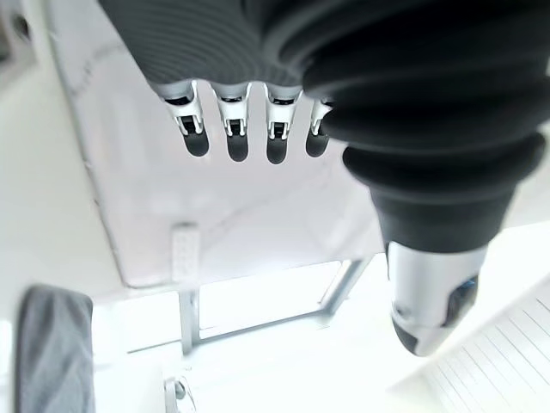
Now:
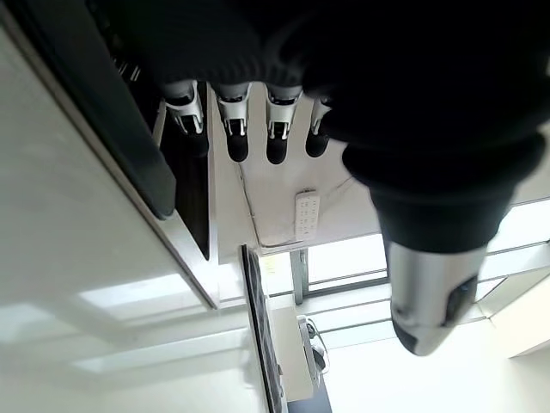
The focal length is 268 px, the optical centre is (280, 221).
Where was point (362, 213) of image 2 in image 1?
[249, 253]
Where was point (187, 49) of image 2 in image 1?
on the gripper
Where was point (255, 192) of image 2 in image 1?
[117, 219]
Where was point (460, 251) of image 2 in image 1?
on the gripper
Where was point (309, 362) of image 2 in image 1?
out of view
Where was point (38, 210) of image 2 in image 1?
out of view
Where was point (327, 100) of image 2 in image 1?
on the gripper
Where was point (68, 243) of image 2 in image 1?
out of view
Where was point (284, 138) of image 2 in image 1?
on the gripper
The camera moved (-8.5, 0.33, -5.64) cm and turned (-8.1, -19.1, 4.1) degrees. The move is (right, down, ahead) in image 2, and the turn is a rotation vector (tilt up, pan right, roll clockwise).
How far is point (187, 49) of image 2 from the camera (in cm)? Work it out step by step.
Match in image 1: it moves with the camera, so can't triangulate
Depth ≈ 6.3 cm
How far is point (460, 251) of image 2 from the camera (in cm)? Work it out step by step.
Match in image 1: it moves with the camera, so can't triangulate
Depth ≈ 6.6 cm
